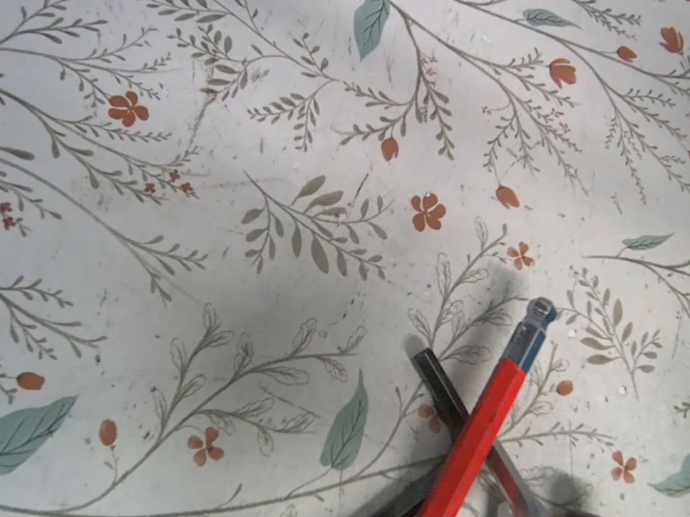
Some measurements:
Give the 3D distance separating the surface at (533,272) and the surface at (375,302). Answer in centimetres.
=> 7.3cm
Give an estimate of the distance between the surface at (59,66) and the surface at (142,430). Answer in centimetres.
=> 13.9cm
From this vantage point, how far off is the surface at (461,102) (centimetres)?
=> 23.0cm
camera to the surface at (649,380) distance pls
Answer in centimetres.
=> 20.4cm
Depth estimate for the surface at (335,503), please. Answer in centimetres.
=> 17.1cm
